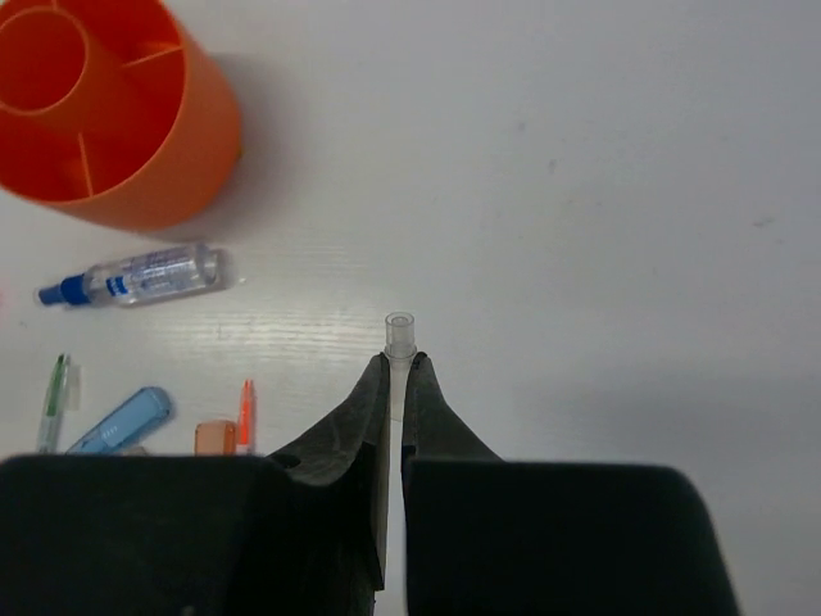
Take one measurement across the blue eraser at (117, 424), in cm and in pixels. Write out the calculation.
Real size ≈ 2.6 cm
Edge pixels: (110, 414), (132, 443)
Size in the image = √((132 − 110)² + (443 − 414)²) = 36 px
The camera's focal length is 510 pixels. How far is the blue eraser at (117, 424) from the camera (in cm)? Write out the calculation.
Distance = focal length × real size / size in the image = 510 × 2.6 / 36 = 36.8 cm
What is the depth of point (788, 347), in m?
0.331
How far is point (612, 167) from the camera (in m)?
0.356
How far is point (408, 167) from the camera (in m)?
0.370
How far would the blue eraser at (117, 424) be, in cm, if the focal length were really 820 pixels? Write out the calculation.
Distance = focal length × real size / size in the image = 820 × 2.6 / 36 = 59.2 cm
